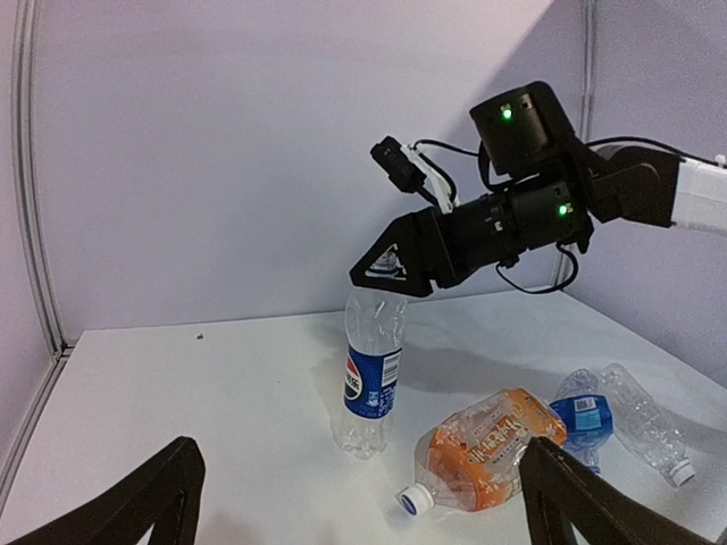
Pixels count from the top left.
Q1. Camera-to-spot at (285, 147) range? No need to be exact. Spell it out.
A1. Sixty-three centimetres.

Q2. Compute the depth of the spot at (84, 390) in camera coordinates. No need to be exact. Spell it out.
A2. Forty-five centimetres.

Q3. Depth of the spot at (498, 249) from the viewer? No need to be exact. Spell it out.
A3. Twenty-nine centimetres.

